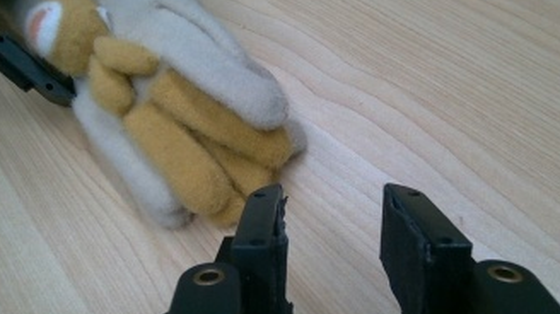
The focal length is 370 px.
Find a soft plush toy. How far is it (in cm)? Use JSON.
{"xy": [180, 104], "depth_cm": 16.0}
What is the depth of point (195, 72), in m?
0.153
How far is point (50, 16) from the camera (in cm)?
16.1
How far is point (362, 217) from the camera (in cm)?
16.4
